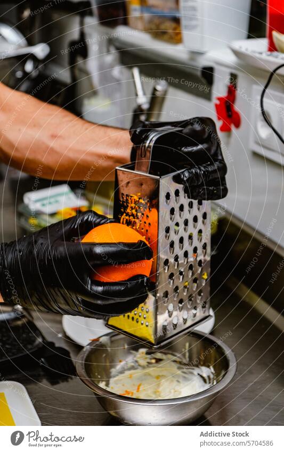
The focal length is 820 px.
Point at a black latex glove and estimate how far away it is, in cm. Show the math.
Pixel: (187, 155)
Opposite edges: (138, 121), (227, 189)
Size in pixels = sqrt((227 - 138)^2 + (189 - 121)^2) = 112 px
Physical size: about 12.4 cm
Distance from the camera = focal length * physical size / size in pixels = 820 * 12.4 / 112 = 90.8 cm
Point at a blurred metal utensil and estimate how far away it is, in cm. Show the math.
Pixel: (139, 97)
Opposite edges: (136, 66), (142, 120)
Size in pixels = sqrt((142 - 136)^2 + (120 - 66)^2) = 54 px
Physical size: about 9.0 cm
Distance from the camera = focal length * physical size / size in pixels = 820 * 9.0 / 54 = 136.7 cm
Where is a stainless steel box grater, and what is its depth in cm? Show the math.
Pixel: (170, 249)
Opposite edges: (155, 132), (175, 335)
Size in pixels = sqrt((175 - 155)^2 + (335 - 132)^2) = 204 px
Physical size: about 21.2 cm
Distance from the camera = focal length * physical size / size in pixels = 820 * 21.2 / 204 = 85.2 cm
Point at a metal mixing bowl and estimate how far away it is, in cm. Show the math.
Pixel: (155, 410)
Opposite edges: (81, 378), (233, 375)
Size in pixels = sqrt((233 - 81)^2 + (378 - 375)^2) = 152 px
Physical size: about 16.9 cm
Distance from the camera = focal length * physical size / size in pixels = 820 * 16.9 / 152 = 91.2 cm
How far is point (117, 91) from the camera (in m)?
1.76
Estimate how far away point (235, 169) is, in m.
1.26
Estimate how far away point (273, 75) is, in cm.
107.4
